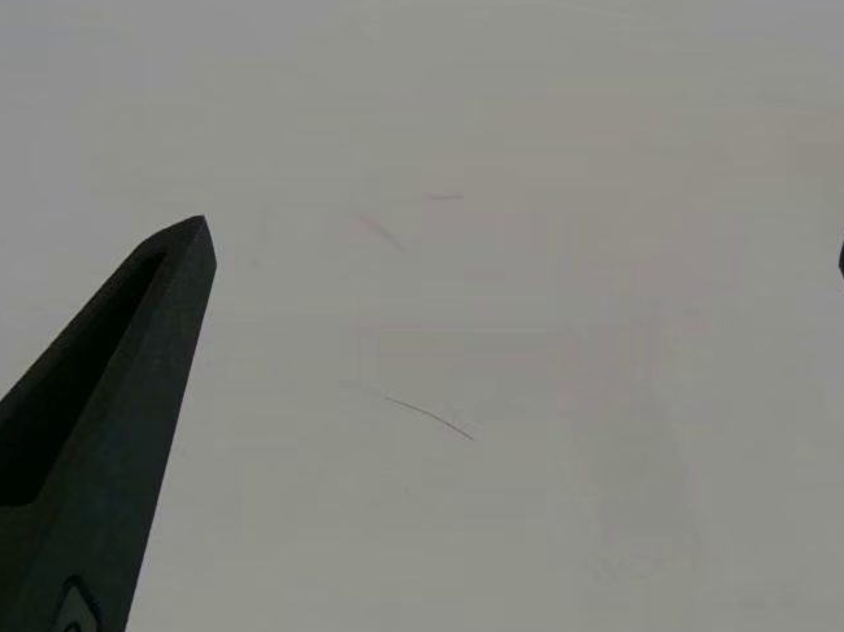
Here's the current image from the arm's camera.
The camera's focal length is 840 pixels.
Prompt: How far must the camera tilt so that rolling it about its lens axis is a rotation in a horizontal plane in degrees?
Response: 46°.

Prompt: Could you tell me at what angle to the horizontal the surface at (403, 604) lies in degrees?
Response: 0°.

